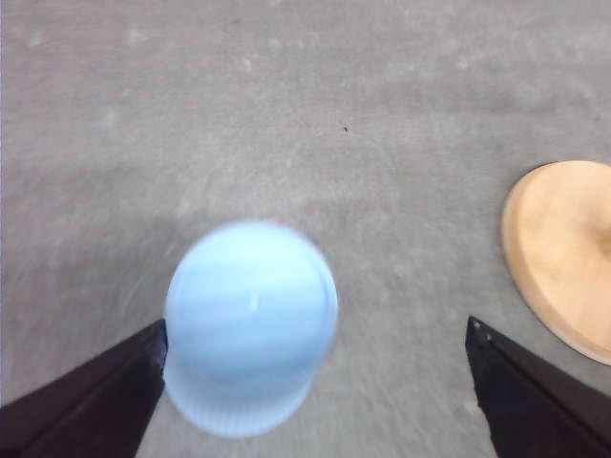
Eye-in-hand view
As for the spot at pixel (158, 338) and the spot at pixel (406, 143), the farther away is the spot at pixel (406, 143).
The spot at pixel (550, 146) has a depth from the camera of 35cm.
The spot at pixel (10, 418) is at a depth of 8cm.
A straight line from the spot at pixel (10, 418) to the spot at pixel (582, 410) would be 10cm long.
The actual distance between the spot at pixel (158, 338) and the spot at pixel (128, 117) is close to 22cm.
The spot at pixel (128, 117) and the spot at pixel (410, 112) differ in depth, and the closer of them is the spot at pixel (128, 117).
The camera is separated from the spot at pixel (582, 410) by 8cm.
